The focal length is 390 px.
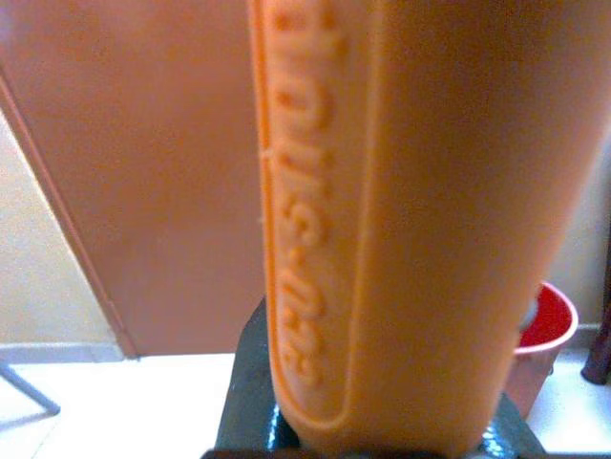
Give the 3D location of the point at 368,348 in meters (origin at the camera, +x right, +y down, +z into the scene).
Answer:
(0.009, 0.019, 0.062)

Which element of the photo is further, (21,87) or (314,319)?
(21,87)

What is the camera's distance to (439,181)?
0.049 meters

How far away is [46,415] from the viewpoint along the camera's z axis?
1.051 meters

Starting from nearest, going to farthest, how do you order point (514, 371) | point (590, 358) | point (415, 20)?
point (415, 20)
point (514, 371)
point (590, 358)

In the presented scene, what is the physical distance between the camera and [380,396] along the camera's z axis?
65mm

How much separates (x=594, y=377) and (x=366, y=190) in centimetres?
120.4

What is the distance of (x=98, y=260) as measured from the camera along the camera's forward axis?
1.021 meters

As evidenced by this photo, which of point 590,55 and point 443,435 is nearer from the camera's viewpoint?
point 590,55

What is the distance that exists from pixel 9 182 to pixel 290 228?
1124mm

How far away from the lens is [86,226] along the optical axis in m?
0.971

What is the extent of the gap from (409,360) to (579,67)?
0.146ft

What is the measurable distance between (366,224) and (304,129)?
1.6cm

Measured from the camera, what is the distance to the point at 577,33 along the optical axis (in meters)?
0.041

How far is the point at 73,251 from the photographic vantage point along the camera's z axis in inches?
39.64

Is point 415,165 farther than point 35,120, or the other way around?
point 35,120

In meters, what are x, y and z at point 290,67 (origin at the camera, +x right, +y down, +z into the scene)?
(-0.003, -0.021, 0.051)

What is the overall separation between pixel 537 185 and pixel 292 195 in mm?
33

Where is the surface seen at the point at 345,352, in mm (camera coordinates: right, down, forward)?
(6, 20, 64)

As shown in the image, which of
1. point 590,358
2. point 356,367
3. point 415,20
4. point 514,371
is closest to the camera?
point 415,20

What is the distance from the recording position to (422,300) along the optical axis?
0.056 m

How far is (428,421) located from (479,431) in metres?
0.010

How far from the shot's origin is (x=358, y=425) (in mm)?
68
